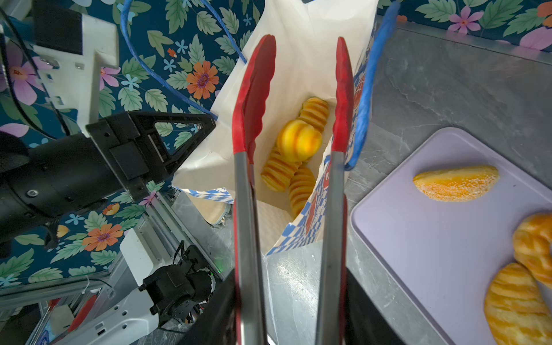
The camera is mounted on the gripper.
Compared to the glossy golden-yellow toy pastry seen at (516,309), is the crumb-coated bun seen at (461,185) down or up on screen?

Up

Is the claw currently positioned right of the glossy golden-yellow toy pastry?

No

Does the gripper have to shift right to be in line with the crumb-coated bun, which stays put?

Yes

